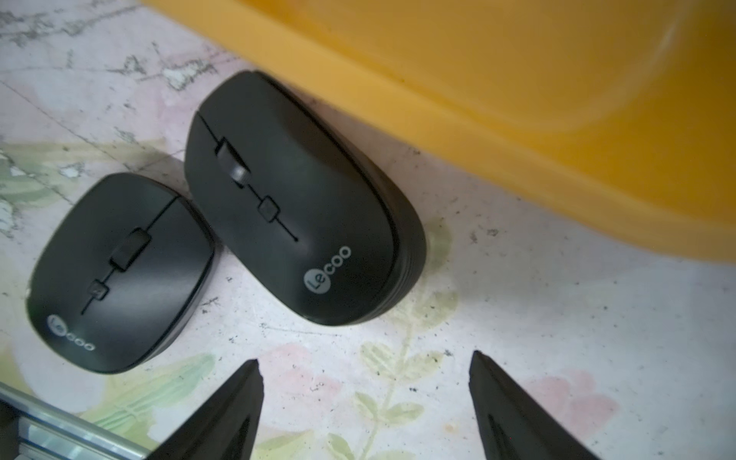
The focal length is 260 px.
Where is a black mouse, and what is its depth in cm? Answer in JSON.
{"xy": [310, 214], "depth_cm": 8.6}
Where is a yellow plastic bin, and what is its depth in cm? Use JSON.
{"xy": [576, 99], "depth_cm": 8.5}
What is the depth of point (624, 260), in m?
0.11
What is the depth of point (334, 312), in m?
0.09
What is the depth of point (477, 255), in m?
0.11
